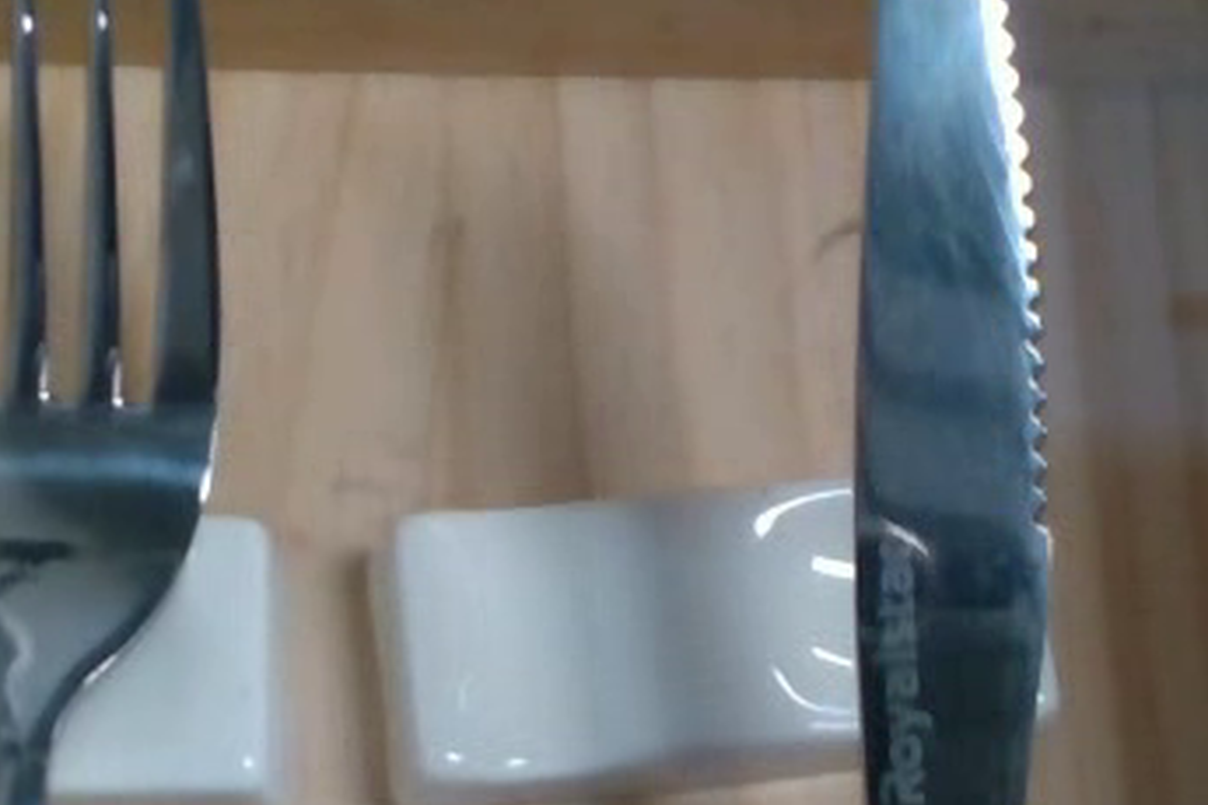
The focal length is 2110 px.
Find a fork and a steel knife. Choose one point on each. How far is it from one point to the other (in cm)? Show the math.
Fork: at (47, 512), depth ≈ 22.2 cm
Steel knife: at (957, 540), depth ≈ 16.7 cm
Gap across the image ≈ 8.5 cm
Depth gap = 22.2 - 16.7 = 5.5 cm
Distance = √(gap across the image² + depth gap²) = √(8.5² + 5.5²) = 10.1 cm
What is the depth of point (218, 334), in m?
0.229
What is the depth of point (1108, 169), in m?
0.273
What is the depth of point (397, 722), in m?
0.234
